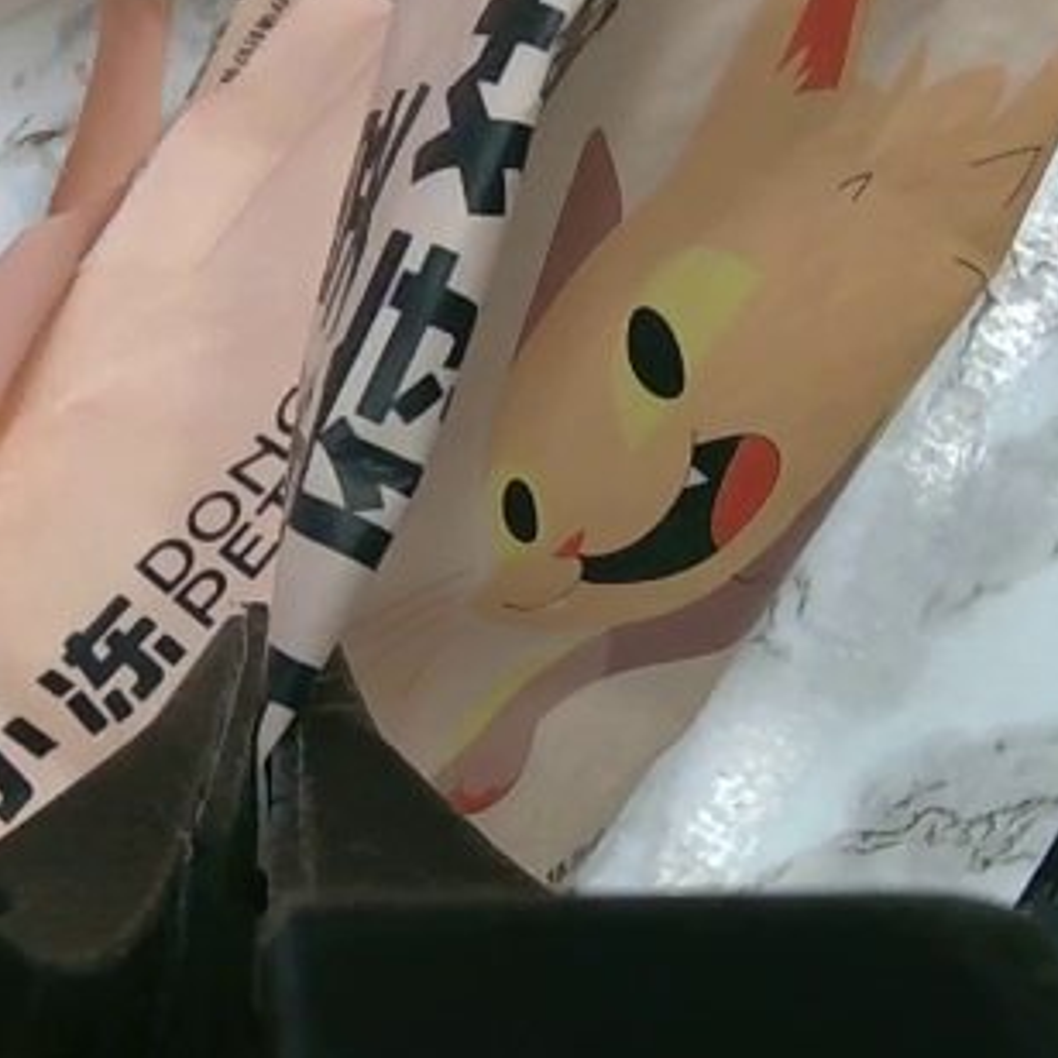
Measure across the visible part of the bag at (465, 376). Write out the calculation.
Real span ≈ 11.2 cm
Edge pixels: (165, 140), (765, 611)
Apparent span = √((765 − 165)² + (611 − 140)²) = 763 px
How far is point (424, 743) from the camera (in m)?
0.169
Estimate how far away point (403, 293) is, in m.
0.098
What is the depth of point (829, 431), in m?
0.179
